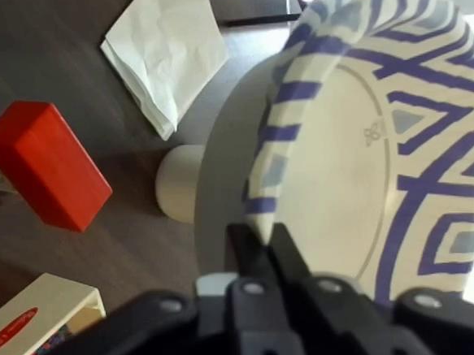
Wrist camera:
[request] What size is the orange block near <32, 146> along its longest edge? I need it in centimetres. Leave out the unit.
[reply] 6.5
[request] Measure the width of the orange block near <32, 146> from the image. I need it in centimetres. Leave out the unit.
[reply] 3.8
